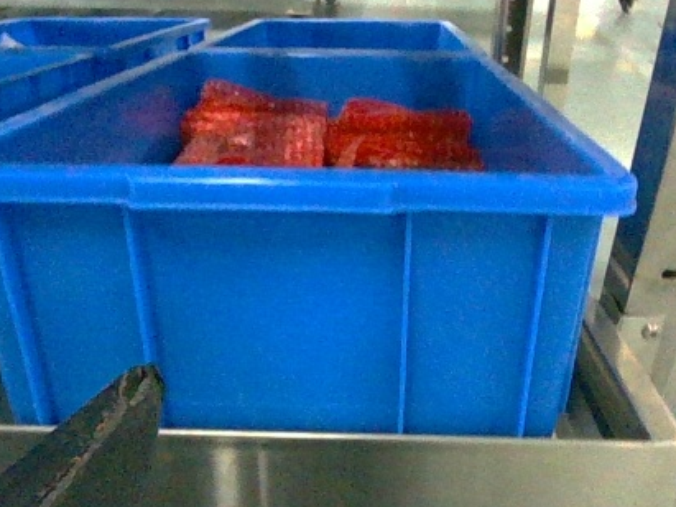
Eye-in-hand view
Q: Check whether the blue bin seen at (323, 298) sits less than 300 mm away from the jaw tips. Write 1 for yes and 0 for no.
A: 1
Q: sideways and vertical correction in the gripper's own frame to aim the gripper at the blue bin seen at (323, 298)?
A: left by 34 mm, then down by 121 mm
